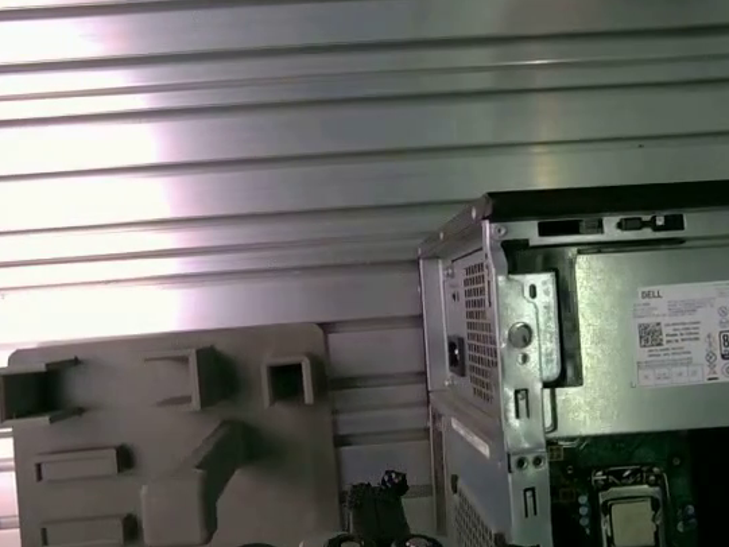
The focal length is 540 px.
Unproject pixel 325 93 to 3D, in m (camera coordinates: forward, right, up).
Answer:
(0.385, -0.028, 0.128)

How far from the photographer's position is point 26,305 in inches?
14.16

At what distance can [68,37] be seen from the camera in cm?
37.6

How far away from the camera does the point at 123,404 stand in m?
0.352

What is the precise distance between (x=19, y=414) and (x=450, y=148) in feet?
1.107

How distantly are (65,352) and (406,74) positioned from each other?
1.010 feet

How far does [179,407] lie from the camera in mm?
324

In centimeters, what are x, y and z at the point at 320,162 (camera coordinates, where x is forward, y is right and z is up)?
(38.0, -3.2, 7.8)

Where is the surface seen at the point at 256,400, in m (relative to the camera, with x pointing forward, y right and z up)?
(0.359, -0.074, -0.087)

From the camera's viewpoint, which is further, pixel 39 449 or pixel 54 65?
pixel 54 65

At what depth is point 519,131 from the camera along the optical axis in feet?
1.289

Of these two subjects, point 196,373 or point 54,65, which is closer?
point 196,373

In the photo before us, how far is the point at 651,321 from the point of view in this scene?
0.227m

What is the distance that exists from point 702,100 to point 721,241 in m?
0.232

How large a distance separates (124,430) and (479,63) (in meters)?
0.358

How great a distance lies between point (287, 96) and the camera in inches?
15.06

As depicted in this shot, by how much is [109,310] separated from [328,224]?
16.4 centimetres

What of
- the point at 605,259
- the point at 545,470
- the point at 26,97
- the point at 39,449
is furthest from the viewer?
the point at 26,97

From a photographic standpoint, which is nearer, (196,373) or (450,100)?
(196,373)

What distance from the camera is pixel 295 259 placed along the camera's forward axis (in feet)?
1.227

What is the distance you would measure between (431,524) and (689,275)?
0.238 metres

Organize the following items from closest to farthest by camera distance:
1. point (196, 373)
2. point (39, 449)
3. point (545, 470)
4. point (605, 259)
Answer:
point (545, 470)
point (605, 259)
point (196, 373)
point (39, 449)

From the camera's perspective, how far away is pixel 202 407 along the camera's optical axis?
0.321m
